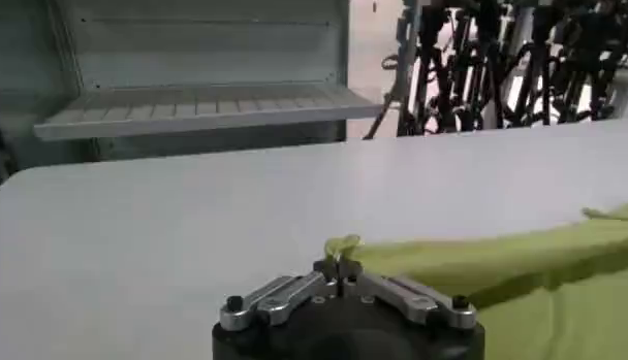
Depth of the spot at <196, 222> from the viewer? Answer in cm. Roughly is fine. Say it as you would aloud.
thirty-four centimetres
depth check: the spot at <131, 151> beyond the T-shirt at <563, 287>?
yes
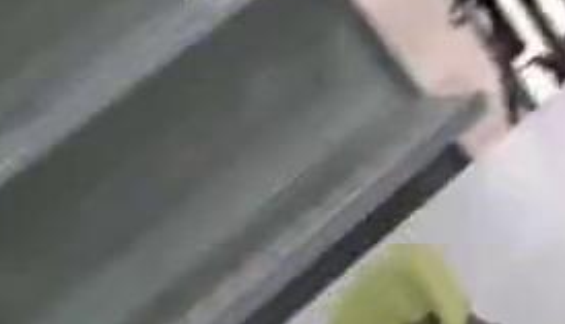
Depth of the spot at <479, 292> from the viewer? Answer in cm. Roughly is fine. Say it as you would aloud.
forty-one centimetres
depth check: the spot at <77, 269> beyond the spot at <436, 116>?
yes
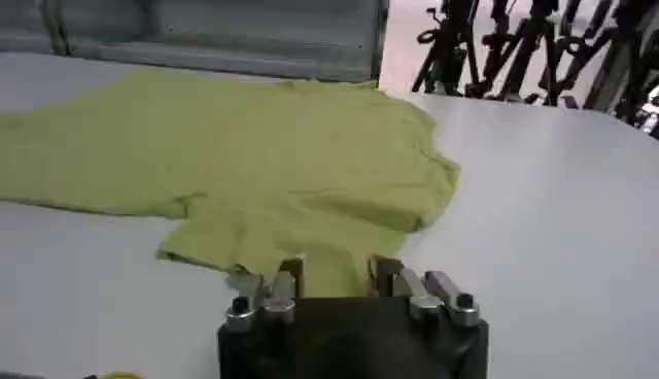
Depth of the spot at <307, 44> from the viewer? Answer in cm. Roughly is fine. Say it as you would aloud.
one hundred eleven centimetres
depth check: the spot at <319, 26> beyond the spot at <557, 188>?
yes
